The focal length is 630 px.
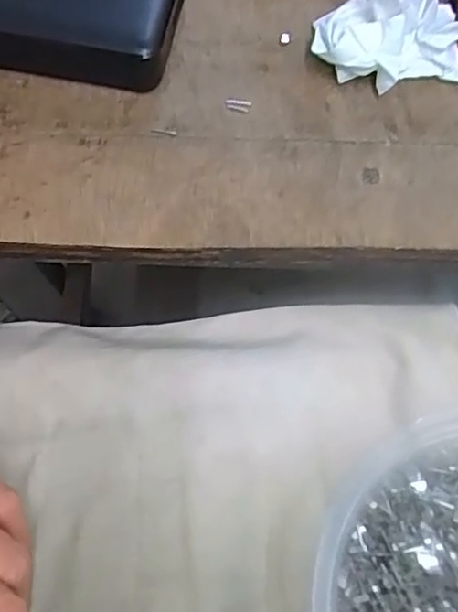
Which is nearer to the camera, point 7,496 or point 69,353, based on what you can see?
point 7,496

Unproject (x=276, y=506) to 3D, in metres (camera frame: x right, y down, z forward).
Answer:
(0.018, 0.078, 0.245)

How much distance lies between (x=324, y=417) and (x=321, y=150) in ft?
0.381

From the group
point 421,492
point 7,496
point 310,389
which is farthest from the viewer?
point 310,389

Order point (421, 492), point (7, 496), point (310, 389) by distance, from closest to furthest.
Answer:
1. point (7, 496)
2. point (421, 492)
3. point (310, 389)

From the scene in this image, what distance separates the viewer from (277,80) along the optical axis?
29.2 centimetres

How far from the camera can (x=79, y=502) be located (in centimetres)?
24.1

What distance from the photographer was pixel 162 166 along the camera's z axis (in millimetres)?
272

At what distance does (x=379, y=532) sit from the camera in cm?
23.1

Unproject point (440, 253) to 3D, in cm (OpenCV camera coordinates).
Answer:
(8.8, -2.2, 26.8)

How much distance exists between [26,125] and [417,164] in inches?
6.78

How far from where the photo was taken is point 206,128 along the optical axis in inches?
10.95

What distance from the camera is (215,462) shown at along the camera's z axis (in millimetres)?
251

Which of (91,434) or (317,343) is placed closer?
(91,434)

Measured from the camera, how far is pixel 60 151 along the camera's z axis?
270mm

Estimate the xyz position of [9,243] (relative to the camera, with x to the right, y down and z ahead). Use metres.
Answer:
(-0.091, -0.026, 0.254)

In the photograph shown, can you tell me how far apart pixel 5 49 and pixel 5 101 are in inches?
0.86

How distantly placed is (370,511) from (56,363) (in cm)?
14.2

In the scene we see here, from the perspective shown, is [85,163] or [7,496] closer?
[7,496]

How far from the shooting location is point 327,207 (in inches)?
10.58

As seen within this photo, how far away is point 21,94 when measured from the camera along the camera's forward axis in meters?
0.279

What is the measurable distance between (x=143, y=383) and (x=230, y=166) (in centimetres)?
10.2

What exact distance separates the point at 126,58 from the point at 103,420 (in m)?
0.154
